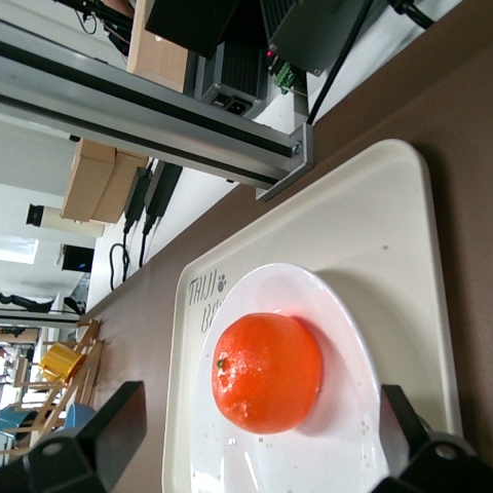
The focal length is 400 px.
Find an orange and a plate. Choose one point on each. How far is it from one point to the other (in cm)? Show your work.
Orange: at (267, 356), depth ≈ 22.3 cm
Plate: at (334, 452), depth ≈ 23.2 cm
Difference in the image plane ≈ 7.0 cm
Depth difference = 23.2 - 22.3 = 0.9 cm
Distance = √(difference in the image plane² + depth difference²) = √(7.0² + 0.9²) = 7.1 cm
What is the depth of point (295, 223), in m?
0.324
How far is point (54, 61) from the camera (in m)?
0.240
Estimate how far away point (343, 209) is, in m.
0.277
